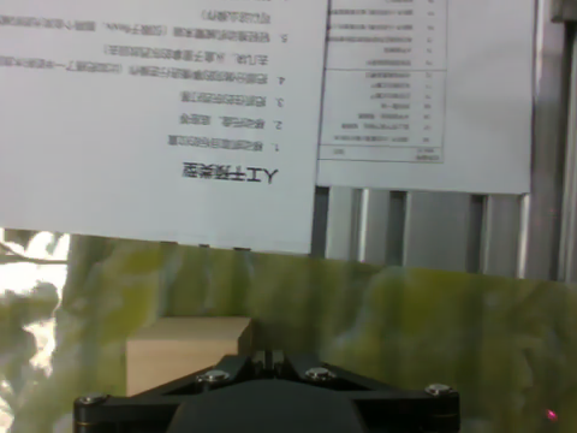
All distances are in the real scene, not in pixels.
d(pixel (154, 144), pixel (305, 53)) = 3.7 in
pixel (305, 53) depth from viewpoint = 11.1 in
pixel (47, 367) depth estimate = 11.7 in
pixel (414, 82) depth value = 10.9 in
pixel (154, 144) distance to camera = 11.4 in
